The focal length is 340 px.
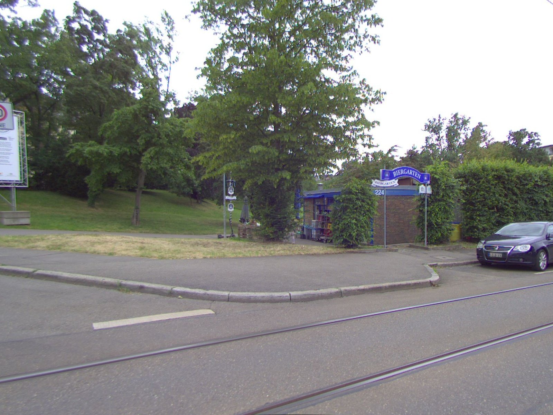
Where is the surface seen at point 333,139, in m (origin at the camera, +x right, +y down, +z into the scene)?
(1.98, -2.30, 11.85)

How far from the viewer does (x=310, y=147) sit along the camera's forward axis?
38.2 feet

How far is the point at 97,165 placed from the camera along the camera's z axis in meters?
22.0

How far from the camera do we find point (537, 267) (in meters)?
9.38

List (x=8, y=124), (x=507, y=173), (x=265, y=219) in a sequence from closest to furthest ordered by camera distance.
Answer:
(x=8, y=124), (x=265, y=219), (x=507, y=173)

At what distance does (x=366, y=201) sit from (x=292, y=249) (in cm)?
337

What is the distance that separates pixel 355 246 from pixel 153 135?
1463 cm

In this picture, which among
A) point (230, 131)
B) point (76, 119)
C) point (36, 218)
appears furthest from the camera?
point (76, 119)

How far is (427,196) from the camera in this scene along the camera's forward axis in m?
13.6

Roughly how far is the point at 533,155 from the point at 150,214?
60360 millimetres

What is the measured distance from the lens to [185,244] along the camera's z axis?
1139 cm

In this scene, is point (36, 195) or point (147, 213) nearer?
point (36, 195)

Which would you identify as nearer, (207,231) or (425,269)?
(425,269)

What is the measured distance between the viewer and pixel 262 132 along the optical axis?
1433 cm

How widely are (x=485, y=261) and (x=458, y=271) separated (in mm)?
2665

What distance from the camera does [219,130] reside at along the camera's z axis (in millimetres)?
11988

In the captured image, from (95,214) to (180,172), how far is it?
605 inches

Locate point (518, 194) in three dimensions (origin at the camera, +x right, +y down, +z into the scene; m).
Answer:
(11.86, -0.62, 16.00)

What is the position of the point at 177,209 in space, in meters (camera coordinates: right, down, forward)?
(-9.91, 0.23, 34.85)

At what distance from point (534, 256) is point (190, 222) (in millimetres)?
23334

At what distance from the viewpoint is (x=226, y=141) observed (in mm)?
12854

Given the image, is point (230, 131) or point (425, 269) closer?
point (425, 269)

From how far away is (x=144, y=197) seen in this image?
124 feet
